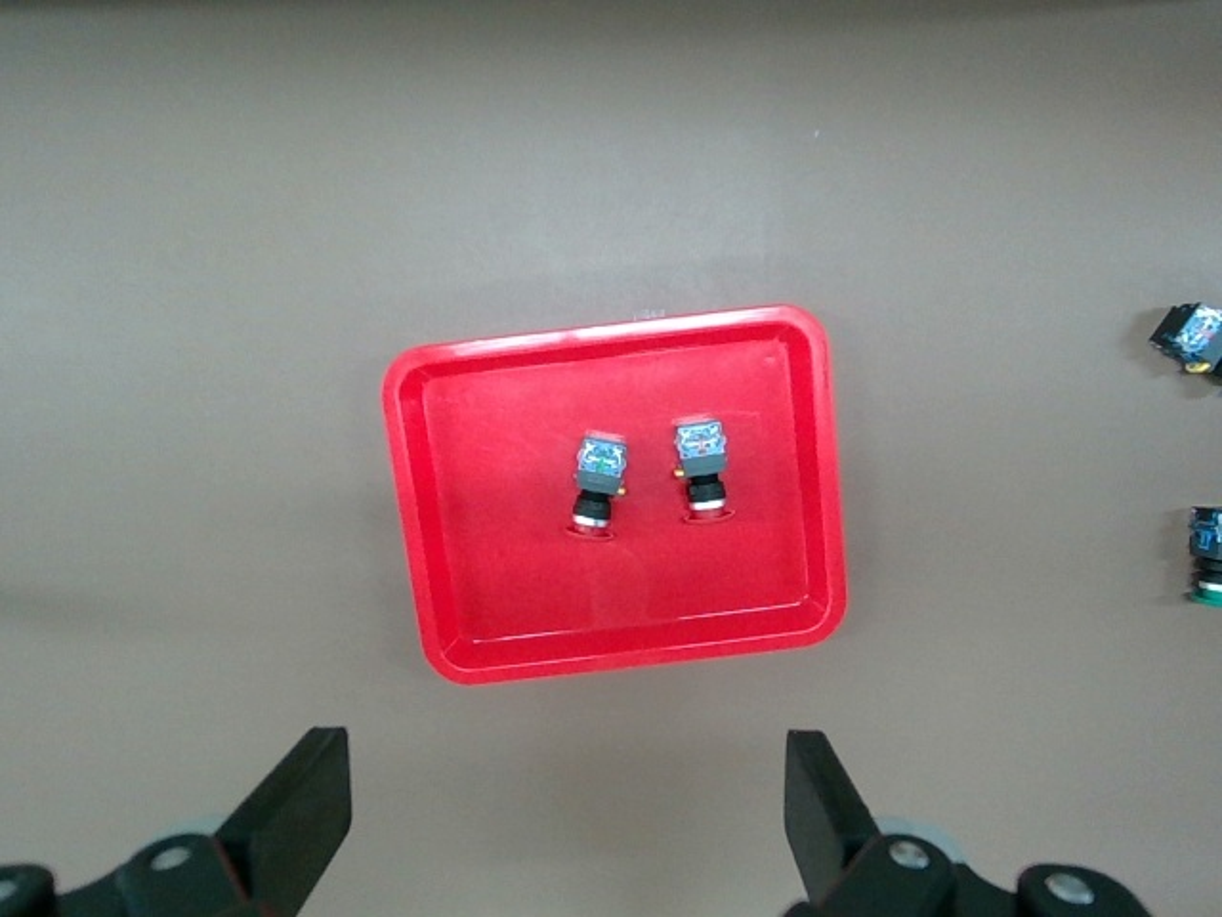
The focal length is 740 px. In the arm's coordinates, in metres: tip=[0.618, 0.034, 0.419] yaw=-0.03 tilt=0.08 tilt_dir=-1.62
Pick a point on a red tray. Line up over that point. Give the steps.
Red tray: at (520, 600)
Going straight down, the gripper lands at: (603, 462)
Offset right in the image ≈ -0.071 m
Offset up in the image ≈ -0.116 m
Image right, in the arm's axes = (cos(yaw), sin(yaw)) = (cos(-0.03), sin(-0.03)) = (1.000, -0.030)
Image up, in the arm's axes = (-sin(yaw), cos(yaw)) = (0.030, 1.000)
Move = offset right × image right + offset up × image up = -0.071 × (1.000, -0.030) + (-0.116) × (0.030, 1.000) = (-0.074, -0.114) m
Goal = tip + move = (0.618, 0.034) + (-0.074, -0.114) = (0.544, -0.080) m
Distance to move = √((-0.074)² + (-0.114)²) = 0.136 m
Lined up to begin with (within 0.02 m)? 0.136 ≥ 0.02, so no
